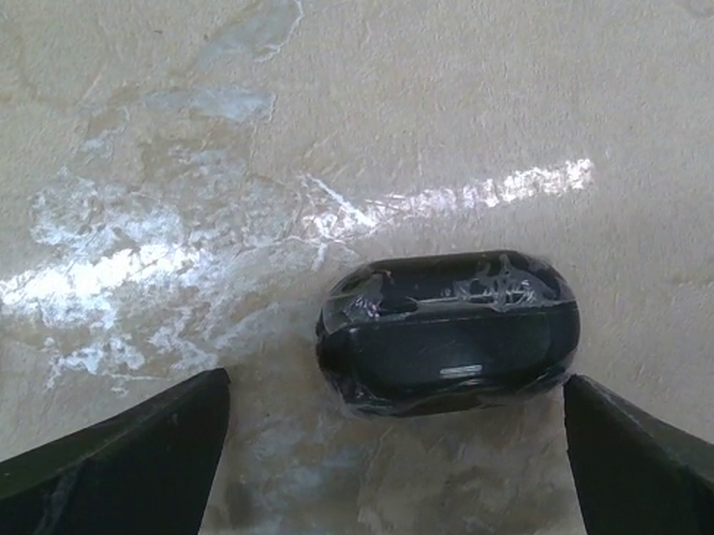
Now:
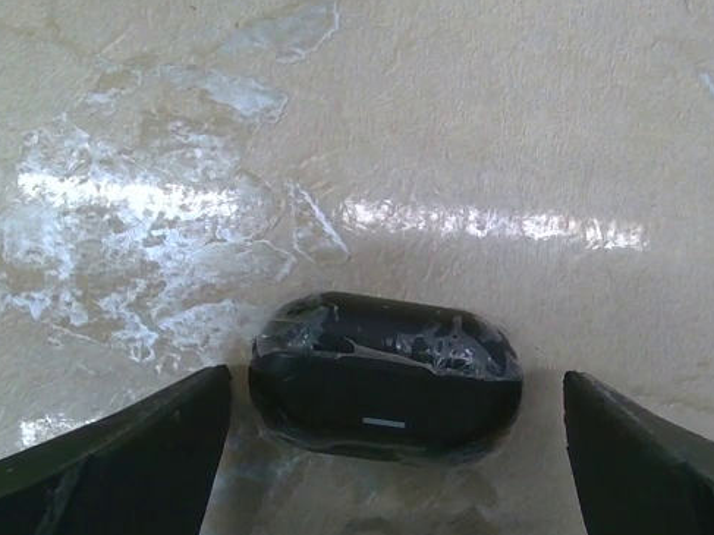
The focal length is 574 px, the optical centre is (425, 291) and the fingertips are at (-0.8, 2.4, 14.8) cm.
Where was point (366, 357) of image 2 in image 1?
[430, 311]
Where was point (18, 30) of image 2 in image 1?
out of view
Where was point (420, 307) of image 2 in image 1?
[462, 255]
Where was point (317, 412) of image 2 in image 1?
[398, 376]
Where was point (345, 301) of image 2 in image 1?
[394, 265]
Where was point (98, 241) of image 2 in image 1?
[133, 281]
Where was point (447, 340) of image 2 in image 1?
[501, 278]
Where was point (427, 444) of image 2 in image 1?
[505, 381]
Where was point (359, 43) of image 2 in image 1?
[328, 23]
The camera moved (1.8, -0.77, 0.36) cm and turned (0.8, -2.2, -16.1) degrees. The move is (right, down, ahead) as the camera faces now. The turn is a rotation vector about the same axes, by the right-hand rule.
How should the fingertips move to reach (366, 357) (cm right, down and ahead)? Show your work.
In image 1: (430, 311)
Lens distortion: small
Without the rotation = (430, 311) rotated by (-0.8, 2.2, 16.1) degrees = (445, 323)
Shift in x = 445 - 366 = 79 px
Pixels from centre = 445 - 425 = 20 px
Depth = (focal length * move right - pixels from centre * move ahead) / shift = (574 * 1.8 - 20 * 0.36) / 79 = (1033.2 - 7.2) / 79 = 1026 / 79 = 13.0 cm
Right of the camera = (x - centre x) * depth / focal length = (366 - 425) * 13.0 / 574 = -1.3 cm
Down from the camera = (y - centre y) * depth / focal length = (357 - 291) * 13.0 / 574 = 1.5 cm
From the fingertips = (right, down, depth) - fingertips = (-1.3, 1.5, 13.0) - (-0.8, 2.4, 14.8) = (-0.5, -0.9, -1.8) cm
Would the fingertips close on that exact spot? no
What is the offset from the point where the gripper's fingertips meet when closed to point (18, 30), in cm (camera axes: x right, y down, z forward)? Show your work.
In image 1: out of view, so can't triangulate
Depth ~ 14.4 cm
Right of the camera ~ -10.4 cm
Down from the camera ~ -6.7 cm
From the fingertips = (right, down, depth) - fingertips = (-10.4, -6.7, 14.4) - (-0.8, 2.4, 14.8) = (-9.6, -9.1, -0.4) cm
Would the fingertips close on that exact spot? no
